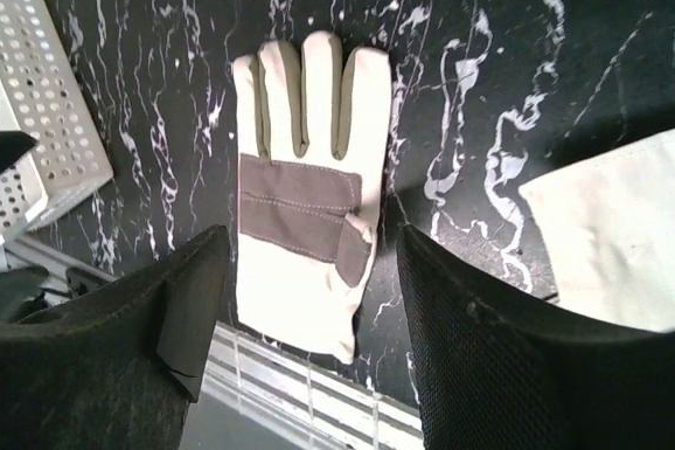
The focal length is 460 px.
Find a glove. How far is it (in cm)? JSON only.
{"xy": [313, 117], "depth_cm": 33.9}
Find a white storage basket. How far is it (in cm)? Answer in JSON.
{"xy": [30, 96], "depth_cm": 47.9}
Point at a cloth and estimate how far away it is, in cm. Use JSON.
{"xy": [614, 213], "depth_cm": 23.0}
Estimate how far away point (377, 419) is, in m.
0.38
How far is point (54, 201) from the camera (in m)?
0.48
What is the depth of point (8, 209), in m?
0.60
